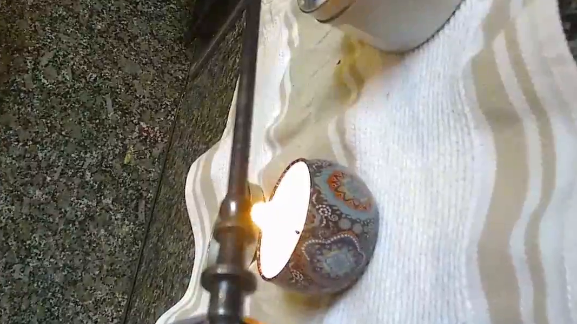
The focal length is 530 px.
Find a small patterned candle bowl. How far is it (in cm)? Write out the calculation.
Position in the image: (317, 224)
Edges: (315, 159), (315, 295)
Span in pixels = 295 - 159 = 136 px
Real span ≈ 5.8 cm
Depth = focal length × real span / span in pixels = 530 × 5.8 / 136 = 22.6 cm
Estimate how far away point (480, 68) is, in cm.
18.4
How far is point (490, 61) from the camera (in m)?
0.178
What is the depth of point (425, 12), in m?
0.223
